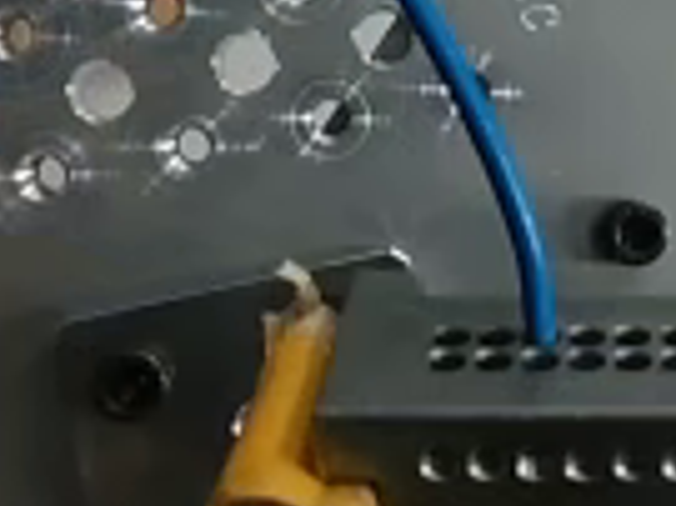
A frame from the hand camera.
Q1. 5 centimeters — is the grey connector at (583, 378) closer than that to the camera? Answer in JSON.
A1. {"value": false}

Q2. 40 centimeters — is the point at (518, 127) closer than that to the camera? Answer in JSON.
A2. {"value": true}

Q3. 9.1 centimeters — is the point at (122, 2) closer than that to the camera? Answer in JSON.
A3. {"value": false}

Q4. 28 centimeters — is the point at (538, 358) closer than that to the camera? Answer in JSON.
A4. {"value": true}

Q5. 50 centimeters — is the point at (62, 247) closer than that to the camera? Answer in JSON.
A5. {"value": true}

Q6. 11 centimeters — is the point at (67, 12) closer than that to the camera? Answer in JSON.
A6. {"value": false}

